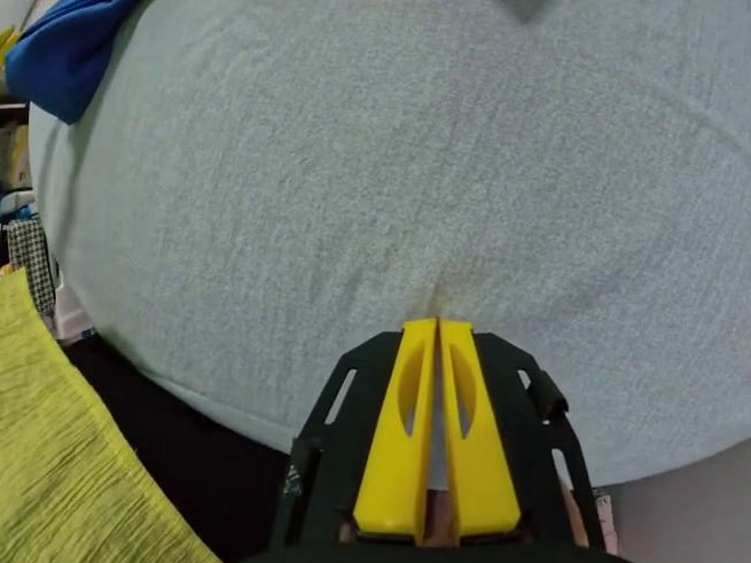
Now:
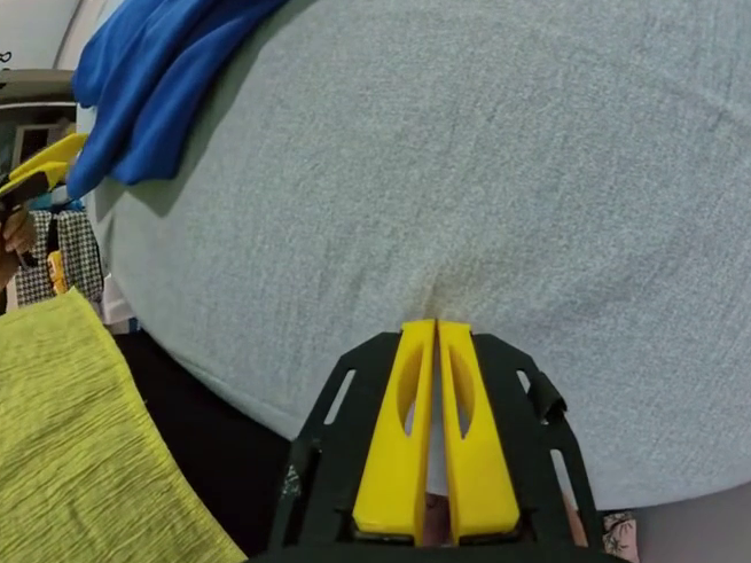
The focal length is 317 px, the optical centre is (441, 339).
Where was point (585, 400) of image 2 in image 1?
[580, 386]
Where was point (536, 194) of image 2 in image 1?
[535, 193]
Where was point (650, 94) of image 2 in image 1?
[640, 100]
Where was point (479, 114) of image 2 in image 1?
[480, 112]
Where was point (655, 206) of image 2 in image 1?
[643, 205]
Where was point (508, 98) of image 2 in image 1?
[509, 97]
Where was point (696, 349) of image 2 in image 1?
[677, 333]
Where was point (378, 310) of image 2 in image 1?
[377, 310]
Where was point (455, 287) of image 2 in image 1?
[457, 284]
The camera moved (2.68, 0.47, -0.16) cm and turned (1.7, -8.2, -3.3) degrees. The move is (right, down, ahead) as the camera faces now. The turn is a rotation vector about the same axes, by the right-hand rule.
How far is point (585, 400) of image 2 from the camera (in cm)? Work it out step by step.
Same point in image 1: (580, 386)
Lens distortion: too large to triangulate
Depth by eye ≈ 17.6 cm
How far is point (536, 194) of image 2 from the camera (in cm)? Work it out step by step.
Same point in image 1: (535, 193)
Lens distortion: too large to triangulate
Depth by eye ≈ 14.7 cm
